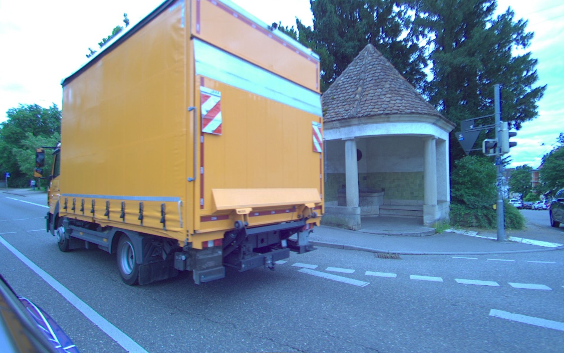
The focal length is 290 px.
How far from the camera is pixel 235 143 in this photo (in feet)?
7.96

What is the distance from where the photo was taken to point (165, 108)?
3.34m

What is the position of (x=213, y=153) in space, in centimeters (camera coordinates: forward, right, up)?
(264, -57, 19)

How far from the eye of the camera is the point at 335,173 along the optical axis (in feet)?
12.2

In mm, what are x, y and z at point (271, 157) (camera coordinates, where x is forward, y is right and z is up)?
(2778, -56, 163)

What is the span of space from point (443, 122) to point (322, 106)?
7.39m

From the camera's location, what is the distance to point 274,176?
2.82 metres

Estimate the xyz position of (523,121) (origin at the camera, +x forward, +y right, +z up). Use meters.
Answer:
(12.64, 10.60, 2.27)

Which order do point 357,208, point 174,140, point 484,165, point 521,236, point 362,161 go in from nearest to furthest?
point 174,140, point 357,208, point 362,161, point 521,236, point 484,165

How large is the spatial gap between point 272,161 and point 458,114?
425 inches

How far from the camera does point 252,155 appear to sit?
2.52 meters

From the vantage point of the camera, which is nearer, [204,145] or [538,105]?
[204,145]

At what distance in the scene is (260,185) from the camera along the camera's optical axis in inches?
104

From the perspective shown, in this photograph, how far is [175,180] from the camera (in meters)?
3.16

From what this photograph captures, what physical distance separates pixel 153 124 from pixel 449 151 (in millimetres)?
9962

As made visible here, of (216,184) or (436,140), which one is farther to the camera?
(436,140)

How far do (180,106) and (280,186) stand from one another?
1389 millimetres

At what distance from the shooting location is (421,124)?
27.1 ft

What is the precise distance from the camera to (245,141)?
255 centimetres

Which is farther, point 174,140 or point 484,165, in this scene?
point 484,165

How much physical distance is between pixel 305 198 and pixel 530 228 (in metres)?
12.2

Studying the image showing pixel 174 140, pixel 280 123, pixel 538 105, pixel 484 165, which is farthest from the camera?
pixel 538 105

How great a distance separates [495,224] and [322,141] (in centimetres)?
967
